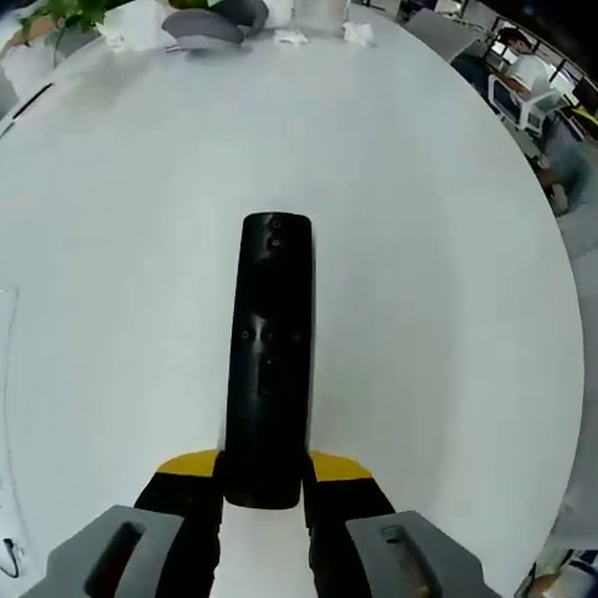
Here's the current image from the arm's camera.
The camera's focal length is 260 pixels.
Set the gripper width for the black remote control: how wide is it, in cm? 3.7 cm
